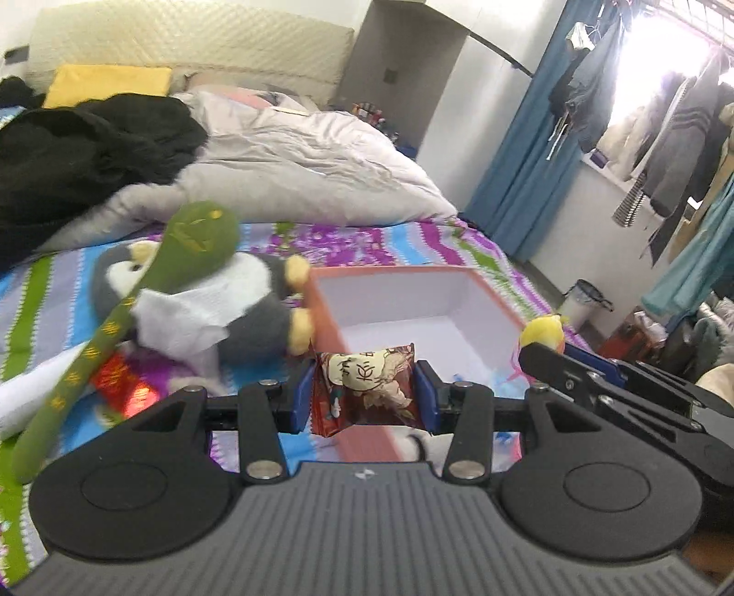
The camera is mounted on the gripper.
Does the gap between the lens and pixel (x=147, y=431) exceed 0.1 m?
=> Nope.
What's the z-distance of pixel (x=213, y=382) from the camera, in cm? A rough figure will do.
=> Around 39 cm.
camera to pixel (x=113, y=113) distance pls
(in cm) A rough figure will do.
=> Close to 59 cm.
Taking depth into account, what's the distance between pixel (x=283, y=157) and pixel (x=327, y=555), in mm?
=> They're about 923 mm apart.
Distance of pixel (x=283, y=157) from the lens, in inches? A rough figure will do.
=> The camera is 33 in from pixel (x=283, y=157).
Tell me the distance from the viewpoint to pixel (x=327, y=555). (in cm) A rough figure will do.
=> Roughly 4 cm from the viewpoint.
